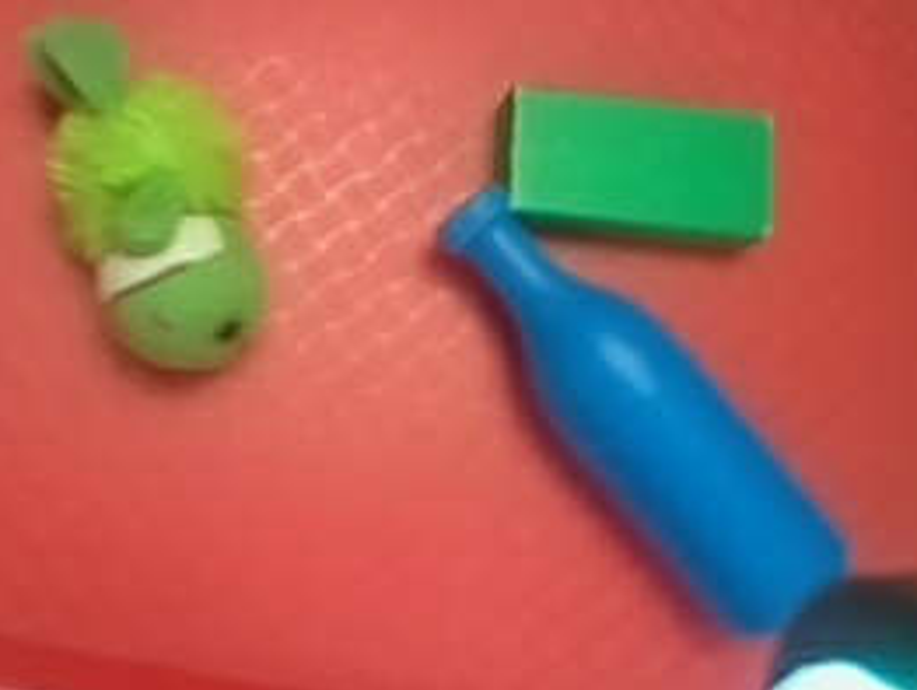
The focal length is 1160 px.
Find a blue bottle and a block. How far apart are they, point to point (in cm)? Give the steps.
Blue bottle: at (631, 401), depth: about 23.5 cm
Block: at (593, 159), depth: about 25.1 cm
Gap across the image: about 5.2 cm
Depth gap = 25.1 - 23.5 = 1.6 cm
Distance = sqrt(gap across the image^2 + depth gap^2) = sqrt(5.2^2 + 1.6^2) = 5.4 cm
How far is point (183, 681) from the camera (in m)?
0.244
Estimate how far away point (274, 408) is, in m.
0.255
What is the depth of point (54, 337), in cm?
25.2
